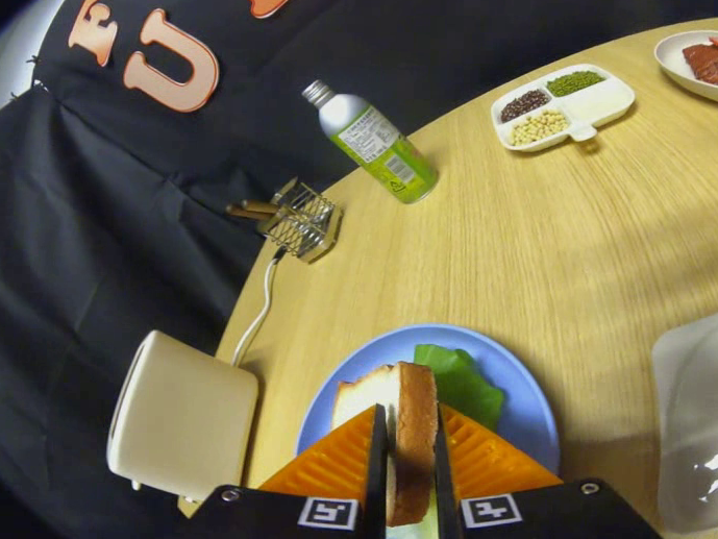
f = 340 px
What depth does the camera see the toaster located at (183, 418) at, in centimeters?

31 centimeters

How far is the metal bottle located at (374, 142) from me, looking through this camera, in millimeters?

347 millimeters

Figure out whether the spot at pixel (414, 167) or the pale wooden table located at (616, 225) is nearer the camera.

the pale wooden table located at (616, 225)

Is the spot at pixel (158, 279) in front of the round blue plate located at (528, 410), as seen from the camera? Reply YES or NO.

NO

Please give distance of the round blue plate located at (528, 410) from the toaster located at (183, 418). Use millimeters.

342 millimeters

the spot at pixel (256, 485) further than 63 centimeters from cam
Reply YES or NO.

NO

